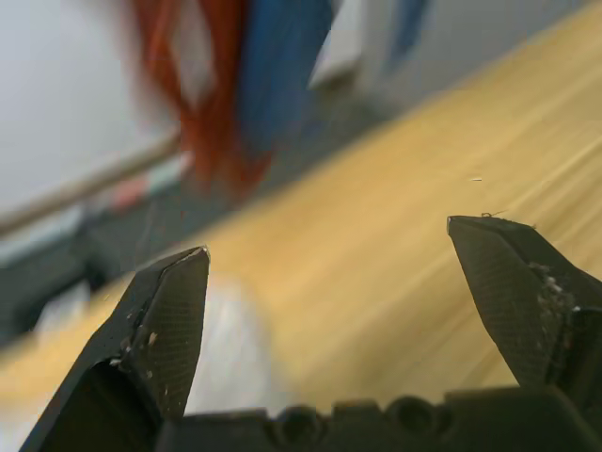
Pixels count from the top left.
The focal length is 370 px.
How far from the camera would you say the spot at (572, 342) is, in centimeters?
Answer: About 6.1 centimeters
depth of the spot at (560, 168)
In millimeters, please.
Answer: About 282 millimeters
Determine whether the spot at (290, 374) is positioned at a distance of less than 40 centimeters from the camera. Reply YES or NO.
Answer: YES
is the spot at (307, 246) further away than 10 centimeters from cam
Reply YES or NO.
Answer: YES
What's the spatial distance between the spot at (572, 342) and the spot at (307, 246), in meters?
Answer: About 0.190 meters
